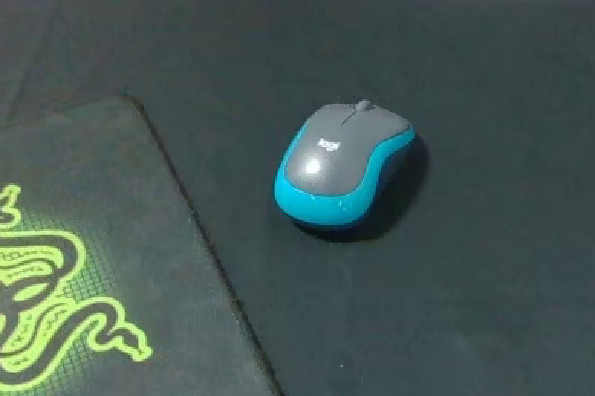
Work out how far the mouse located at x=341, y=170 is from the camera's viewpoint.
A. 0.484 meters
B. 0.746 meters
A

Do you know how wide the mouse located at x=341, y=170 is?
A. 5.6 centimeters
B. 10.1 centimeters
A

